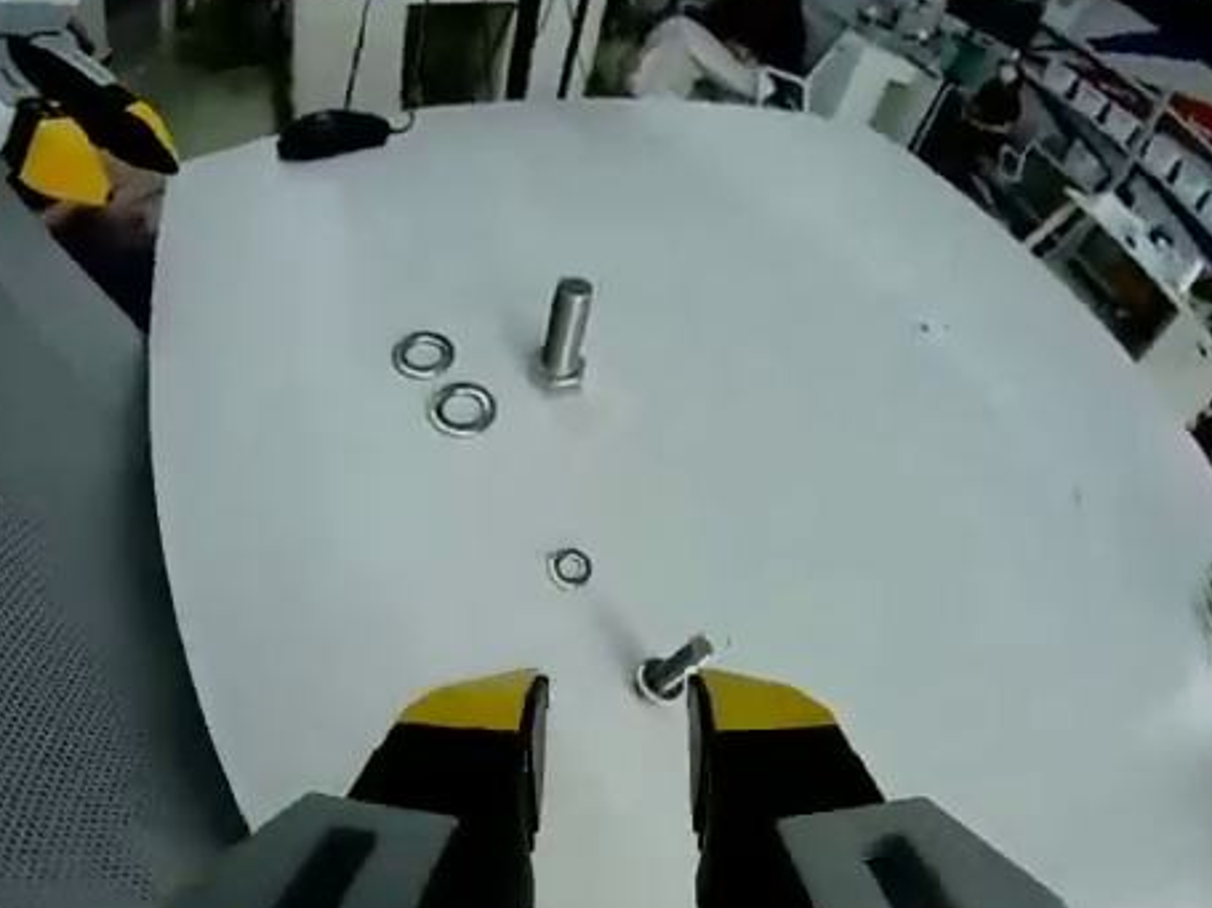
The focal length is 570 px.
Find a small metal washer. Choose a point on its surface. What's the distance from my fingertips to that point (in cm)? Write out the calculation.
Where the fingertips would meet: pixel (642, 656), depth ≈ 12.8 cm
Small metal washer: pixel (454, 398), depth ≈ 30.3 cm
Ahead = object depth − fingertip depth = 30.3 − 12.8 = 17.5 cm
Right of the fingertips ≈ -8.9 cm
Down from the fingertips ≈ -7.1 cm
Straight-line distance = √(ahead² + right² + down²) = √(17.5² + (-8.9)² + (-7.1)²) = 20.9 cm
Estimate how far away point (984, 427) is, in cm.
39.4
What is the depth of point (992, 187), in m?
3.570
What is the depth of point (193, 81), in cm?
238.5
